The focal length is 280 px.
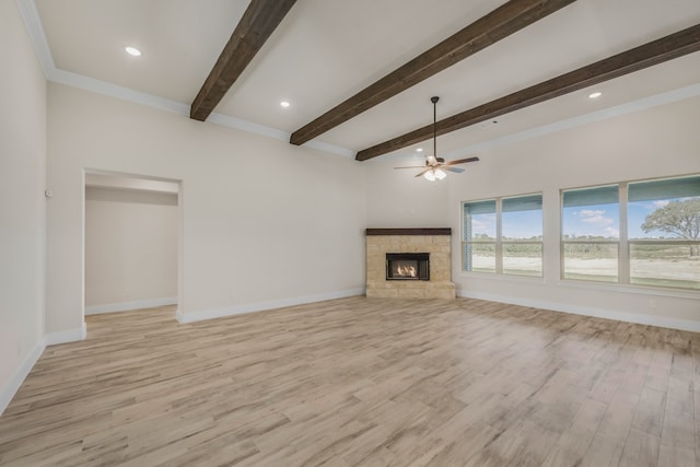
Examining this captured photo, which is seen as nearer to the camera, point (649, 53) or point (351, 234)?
point (649, 53)

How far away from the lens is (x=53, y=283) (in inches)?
139

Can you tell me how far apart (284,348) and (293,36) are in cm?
351

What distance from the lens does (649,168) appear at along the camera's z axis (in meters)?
4.30

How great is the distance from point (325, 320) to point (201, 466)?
2.99 metres

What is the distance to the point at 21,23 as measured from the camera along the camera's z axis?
2570mm

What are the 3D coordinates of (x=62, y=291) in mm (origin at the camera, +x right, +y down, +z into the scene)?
(-3686, 744, 3582)

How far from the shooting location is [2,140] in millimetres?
2158

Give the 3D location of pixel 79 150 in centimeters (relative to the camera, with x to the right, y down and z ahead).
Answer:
(-358, -110, 369)

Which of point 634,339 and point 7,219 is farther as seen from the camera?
point 634,339

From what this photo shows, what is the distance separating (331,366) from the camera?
2889mm

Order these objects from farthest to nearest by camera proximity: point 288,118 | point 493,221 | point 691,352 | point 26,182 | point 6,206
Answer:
point 493,221
point 288,118
point 691,352
point 26,182
point 6,206

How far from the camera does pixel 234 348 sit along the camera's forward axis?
3389mm

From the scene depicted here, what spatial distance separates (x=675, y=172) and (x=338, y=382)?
5605 mm

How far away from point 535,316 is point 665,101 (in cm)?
375

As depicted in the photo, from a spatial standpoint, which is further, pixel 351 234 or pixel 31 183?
pixel 351 234

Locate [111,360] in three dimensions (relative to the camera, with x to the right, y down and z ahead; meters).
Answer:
(-2.64, 1.40, 3.08)

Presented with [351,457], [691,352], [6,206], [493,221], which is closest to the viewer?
[351,457]

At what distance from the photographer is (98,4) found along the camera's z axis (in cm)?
258

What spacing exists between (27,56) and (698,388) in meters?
7.03

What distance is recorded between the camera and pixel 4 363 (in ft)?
7.24

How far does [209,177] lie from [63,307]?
2.57m

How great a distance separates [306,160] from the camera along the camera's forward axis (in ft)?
19.7
